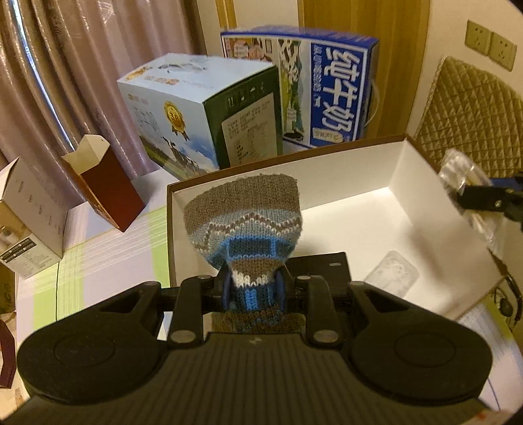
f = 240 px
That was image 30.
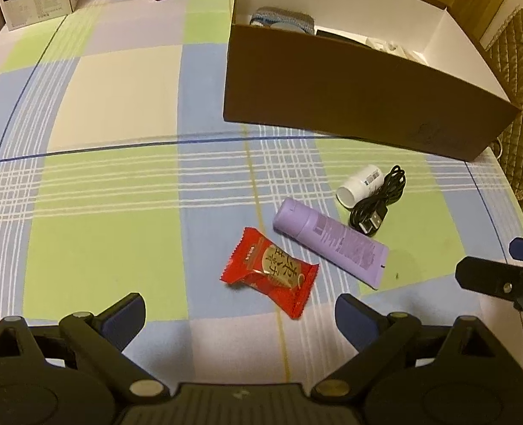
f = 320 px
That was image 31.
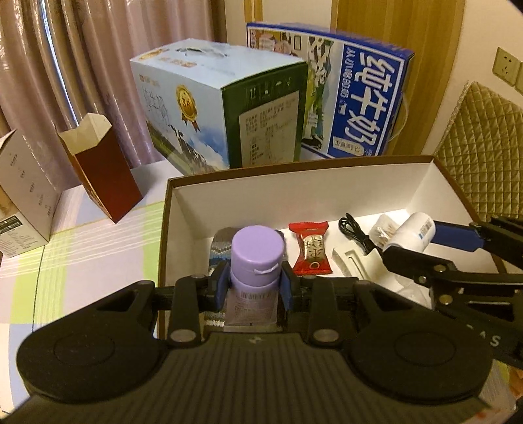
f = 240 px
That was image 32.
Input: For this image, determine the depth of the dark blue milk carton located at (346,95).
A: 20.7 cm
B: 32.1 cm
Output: B
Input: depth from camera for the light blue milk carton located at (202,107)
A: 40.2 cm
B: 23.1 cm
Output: B
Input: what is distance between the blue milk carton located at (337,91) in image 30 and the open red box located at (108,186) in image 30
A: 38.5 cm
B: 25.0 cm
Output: A
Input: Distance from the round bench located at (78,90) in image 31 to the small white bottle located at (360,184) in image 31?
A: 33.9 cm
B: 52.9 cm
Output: A
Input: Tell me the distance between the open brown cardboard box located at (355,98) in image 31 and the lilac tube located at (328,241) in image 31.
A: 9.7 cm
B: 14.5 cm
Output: B
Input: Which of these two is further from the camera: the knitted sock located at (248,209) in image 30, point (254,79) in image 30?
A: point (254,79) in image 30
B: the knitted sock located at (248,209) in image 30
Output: A
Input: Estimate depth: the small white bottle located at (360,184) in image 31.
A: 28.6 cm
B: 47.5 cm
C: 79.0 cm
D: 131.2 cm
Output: A
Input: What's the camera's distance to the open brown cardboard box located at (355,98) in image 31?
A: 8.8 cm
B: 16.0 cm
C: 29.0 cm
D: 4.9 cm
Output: C
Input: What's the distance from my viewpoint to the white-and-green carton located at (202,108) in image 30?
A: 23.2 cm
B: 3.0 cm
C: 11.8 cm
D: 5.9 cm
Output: A
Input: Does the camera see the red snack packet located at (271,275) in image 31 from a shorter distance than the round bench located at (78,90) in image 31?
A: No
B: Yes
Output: B
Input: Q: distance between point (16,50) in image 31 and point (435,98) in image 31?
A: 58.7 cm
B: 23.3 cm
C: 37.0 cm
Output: A
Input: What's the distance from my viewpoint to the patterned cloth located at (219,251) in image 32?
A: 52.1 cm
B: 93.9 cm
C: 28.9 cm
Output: C
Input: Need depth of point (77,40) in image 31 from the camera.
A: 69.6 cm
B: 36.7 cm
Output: B
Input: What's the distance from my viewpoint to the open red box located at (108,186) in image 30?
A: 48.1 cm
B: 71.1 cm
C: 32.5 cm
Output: C
